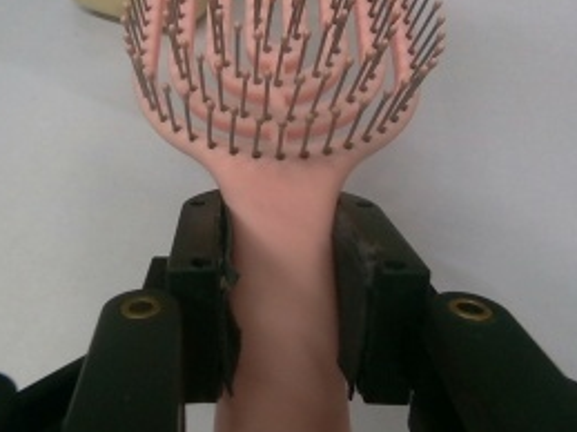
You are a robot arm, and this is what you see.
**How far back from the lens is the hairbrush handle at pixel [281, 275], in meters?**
About 0.089 m

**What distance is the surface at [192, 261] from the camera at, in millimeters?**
About 74 mm

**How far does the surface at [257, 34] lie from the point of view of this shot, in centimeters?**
About 9.3 cm

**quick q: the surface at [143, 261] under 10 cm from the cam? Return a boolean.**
False

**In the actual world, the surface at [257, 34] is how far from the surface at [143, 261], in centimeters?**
About 10.9 cm

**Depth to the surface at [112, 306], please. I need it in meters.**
About 0.069 m

